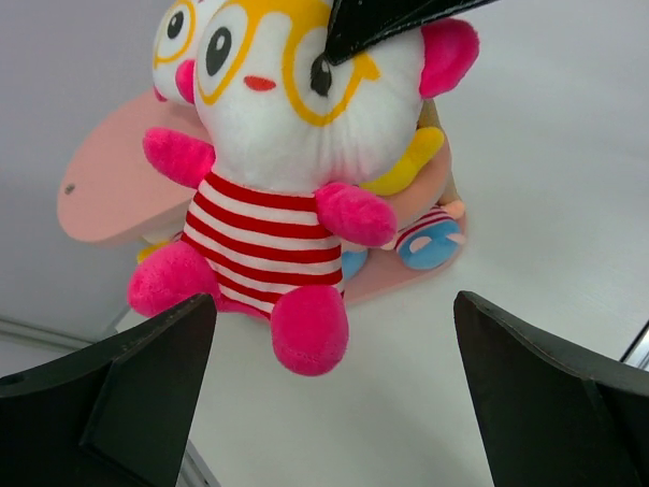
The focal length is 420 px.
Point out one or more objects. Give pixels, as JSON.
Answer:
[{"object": "yellow toy", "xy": [405, 169]}]

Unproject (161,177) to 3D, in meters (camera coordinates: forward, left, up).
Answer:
(0.385, 0.149, 0.060)

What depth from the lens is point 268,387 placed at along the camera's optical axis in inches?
25.59

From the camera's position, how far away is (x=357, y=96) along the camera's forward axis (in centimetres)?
18.0

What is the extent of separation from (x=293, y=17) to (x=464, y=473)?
53.0 cm

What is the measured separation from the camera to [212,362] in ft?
2.332

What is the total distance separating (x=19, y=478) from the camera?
0.063m

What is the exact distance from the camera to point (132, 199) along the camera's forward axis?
15.33 inches

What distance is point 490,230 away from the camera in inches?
24.03

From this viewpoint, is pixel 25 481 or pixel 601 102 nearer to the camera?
pixel 25 481

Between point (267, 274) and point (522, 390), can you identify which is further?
point (267, 274)

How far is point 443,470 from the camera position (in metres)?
0.508

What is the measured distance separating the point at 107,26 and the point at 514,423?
71.9cm

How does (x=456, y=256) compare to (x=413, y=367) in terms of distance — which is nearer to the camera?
(x=413, y=367)

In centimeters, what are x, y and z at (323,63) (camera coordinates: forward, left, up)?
(17.1, 0.0, 7.3)

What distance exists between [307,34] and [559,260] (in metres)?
0.518

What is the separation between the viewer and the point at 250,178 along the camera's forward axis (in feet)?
0.577

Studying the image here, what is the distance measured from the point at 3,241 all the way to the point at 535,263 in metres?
0.796
